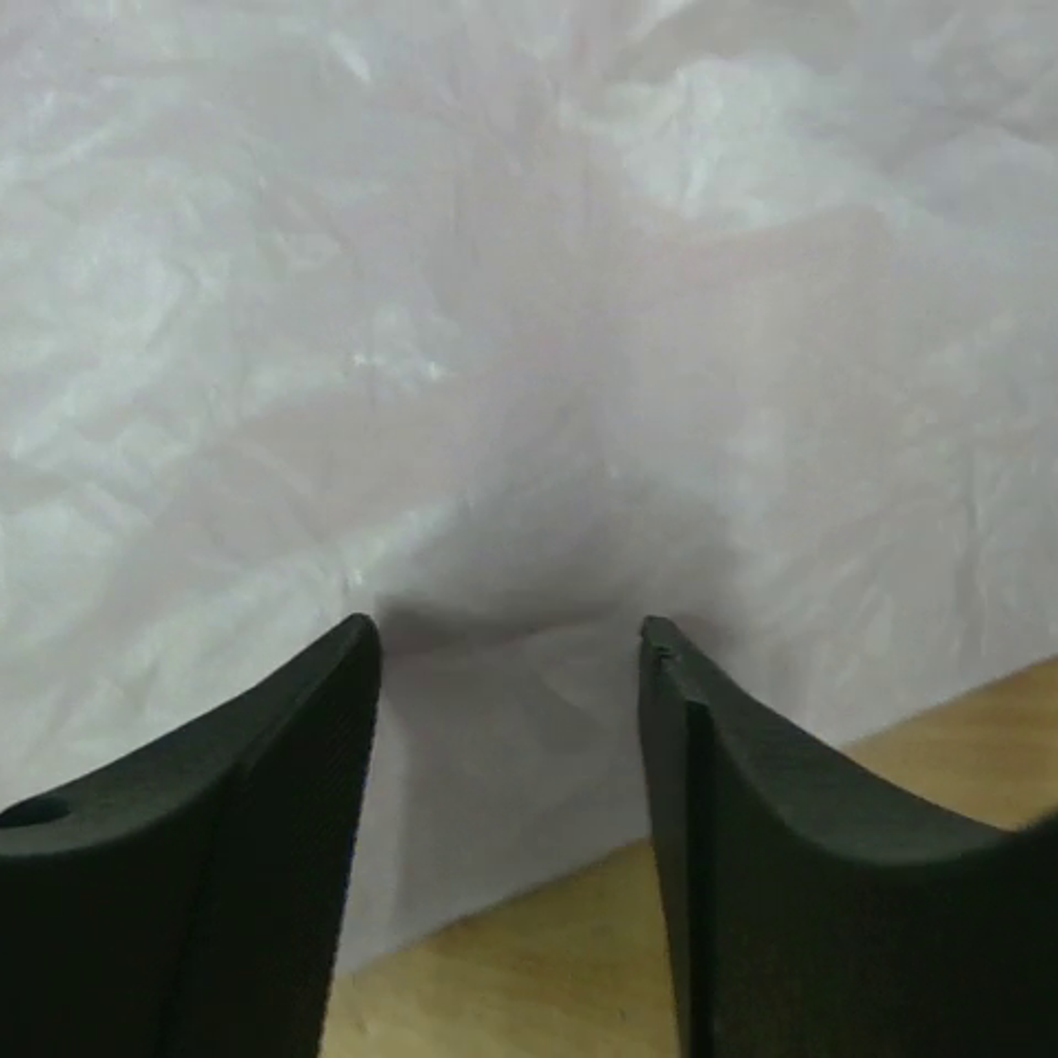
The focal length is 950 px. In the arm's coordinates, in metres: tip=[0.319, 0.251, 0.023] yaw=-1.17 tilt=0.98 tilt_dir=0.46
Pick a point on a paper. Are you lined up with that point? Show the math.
Paper: pixel (825, 325)
Where the gripper would land if it went straight down: (513, 647)
Error right in the image ≈ 0.051 m
Error up in the image ≈ 0.052 m
Image right, in the arm's axes = (cos(yaw), sin(yaw)) = (cos(-1.17), sin(-1.17)) = (0.390, -0.921)
Image up, in the arm's axes = (-sin(yaw), cos(yaw)) = (0.921, 0.390)
Move = error right · image right + error up · image up = 0.051 · (0.390, -0.921) + 0.052 · (0.921, 0.390) = (0.068, -0.027) m
Goal = tip + move = (0.319, 0.251) + (0.068, -0.027) = (0.387, 0.224) m
Distance to move = √(0.068² + (-0.027)²) = 0.073 m
Lined up (within 0.02 m)? 0.073 ≥ 0.02, so no
